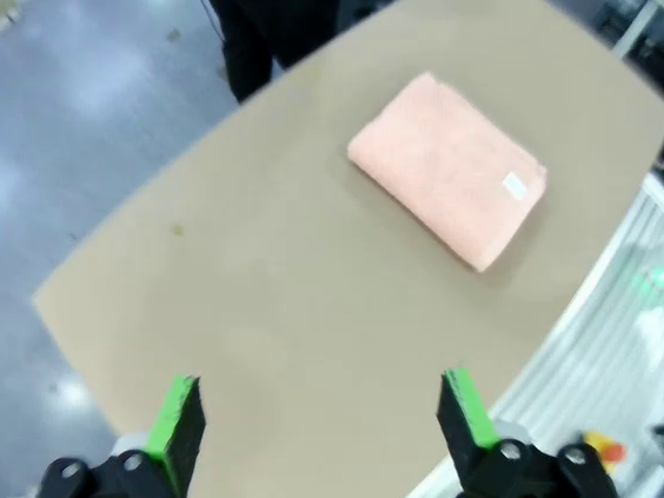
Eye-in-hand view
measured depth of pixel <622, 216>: 24.9 inches
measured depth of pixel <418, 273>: 23.2 inches
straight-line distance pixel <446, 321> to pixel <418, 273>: 3.1 inches
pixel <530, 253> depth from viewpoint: 23.8 inches
